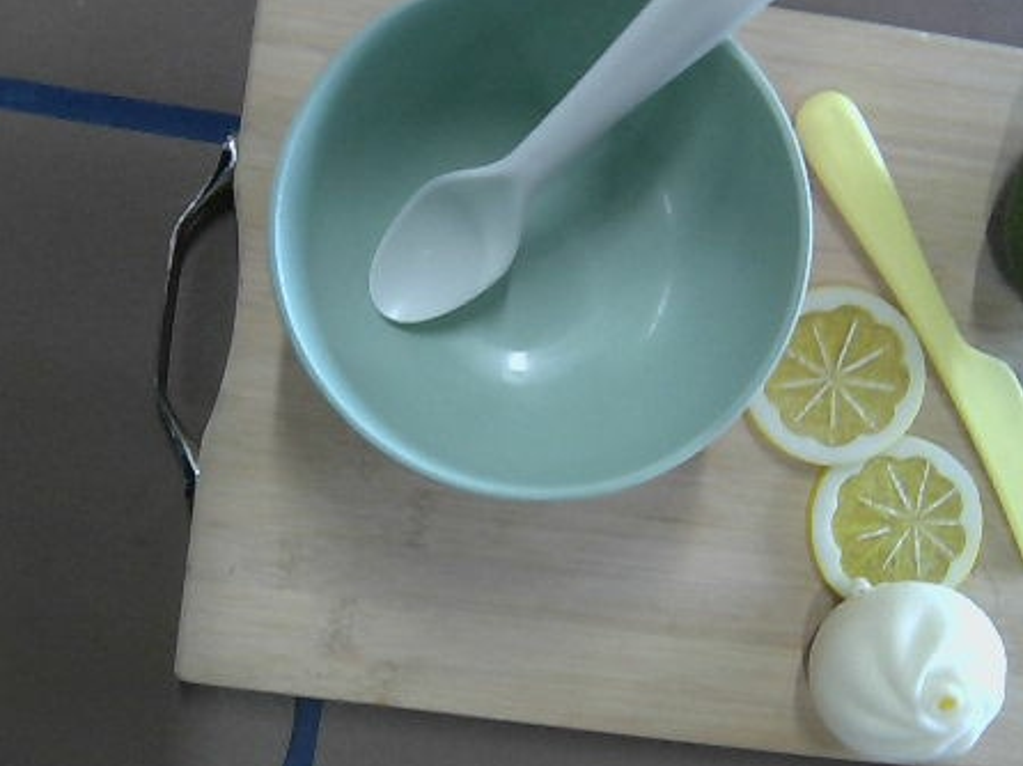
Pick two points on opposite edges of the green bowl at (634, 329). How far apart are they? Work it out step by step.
Physical size ≈ 13.5 cm
Opposite edges: (321, 76), (755, 389)
Size in the image = sqrt((755 - 321)^2 + (389 - 76)^2) = 535 px
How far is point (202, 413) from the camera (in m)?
0.34
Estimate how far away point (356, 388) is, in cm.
28.3
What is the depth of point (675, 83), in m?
0.29
